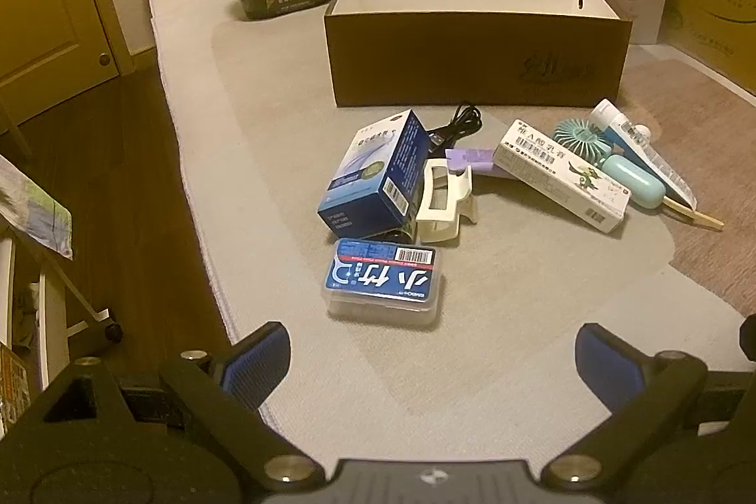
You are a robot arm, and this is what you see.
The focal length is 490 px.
(1) Where the white ointment box seen at x=562, y=174 is the reference, is the cream hair clip seen at x=443, y=201 right or left of it in the photo?
[1] left [2] right
Solution: [1]
(2) To land on the open brown box seen at x=476, y=69, should the cream hair clip seen at x=443, y=201 move up or down on screen?
[1] down [2] up
Solution: [2]
(3) Looking at this image, is the white ointment box seen at x=562, y=174 too wide for a gripper whose fingers open to 0.03 m?
[1] Yes [2] No
Solution: [1]
(4) in the image, relative to the blue carton seen at x=374, y=171, is the toothpaste tube seen at x=641, y=155 left or right?
[1] left [2] right
Solution: [2]
(5) Tell me whether the toothpaste tube seen at x=641, y=155 is left or right of the open brown box seen at x=476, y=69 in the image.
[1] left [2] right
Solution: [2]
